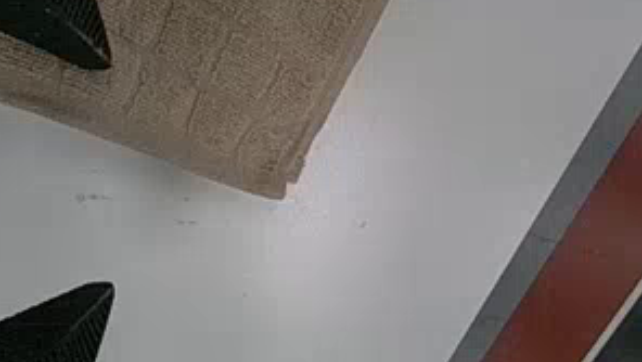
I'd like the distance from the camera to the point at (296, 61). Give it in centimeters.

21.8 cm

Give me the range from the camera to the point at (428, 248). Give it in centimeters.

34.2 cm

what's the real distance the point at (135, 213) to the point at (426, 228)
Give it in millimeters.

194 mm

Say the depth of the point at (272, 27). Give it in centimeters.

20.7 cm

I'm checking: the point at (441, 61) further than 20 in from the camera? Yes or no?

no

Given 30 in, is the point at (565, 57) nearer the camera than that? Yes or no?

yes

